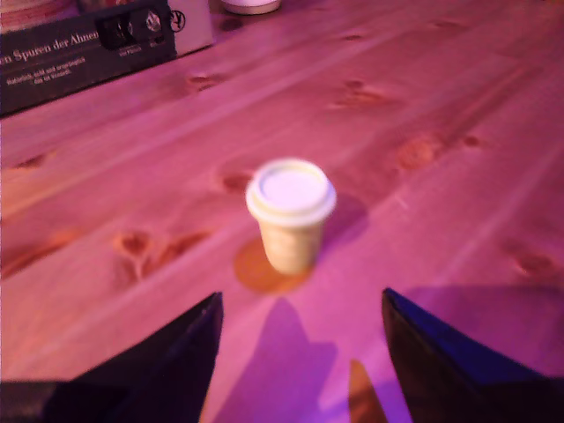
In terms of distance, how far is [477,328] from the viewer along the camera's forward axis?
0.16 meters

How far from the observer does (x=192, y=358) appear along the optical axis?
0.342 ft

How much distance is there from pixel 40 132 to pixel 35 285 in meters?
0.14

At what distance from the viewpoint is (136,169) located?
9.54 inches

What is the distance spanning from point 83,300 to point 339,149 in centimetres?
16.5

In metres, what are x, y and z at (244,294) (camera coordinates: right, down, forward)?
(-0.016, 0.036, 0.172)

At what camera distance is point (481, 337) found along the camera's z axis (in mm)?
155

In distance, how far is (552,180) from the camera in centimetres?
22.4

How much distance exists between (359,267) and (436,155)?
0.10 metres

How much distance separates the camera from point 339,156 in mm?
247

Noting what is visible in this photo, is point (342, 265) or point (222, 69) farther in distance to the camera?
point (222, 69)

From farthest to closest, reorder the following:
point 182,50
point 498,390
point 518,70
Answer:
point 182,50
point 518,70
point 498,390

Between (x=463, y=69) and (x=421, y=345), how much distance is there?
30.5 centimetres

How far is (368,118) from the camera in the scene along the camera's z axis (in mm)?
280

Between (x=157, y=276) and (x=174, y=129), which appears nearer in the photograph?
(x=157, y=276)

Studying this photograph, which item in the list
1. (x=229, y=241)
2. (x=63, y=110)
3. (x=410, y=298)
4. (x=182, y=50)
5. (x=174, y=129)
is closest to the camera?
(x=410, y=298)

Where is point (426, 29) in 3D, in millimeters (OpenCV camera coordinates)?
(147, -185, 407)

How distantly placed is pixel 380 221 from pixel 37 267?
0.543 ft

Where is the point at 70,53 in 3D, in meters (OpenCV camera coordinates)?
(-0.157, -0.119, 0.300)

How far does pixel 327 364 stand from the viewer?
0.487ft

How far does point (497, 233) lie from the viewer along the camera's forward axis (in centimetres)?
19.5

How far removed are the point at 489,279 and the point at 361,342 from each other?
66 mm
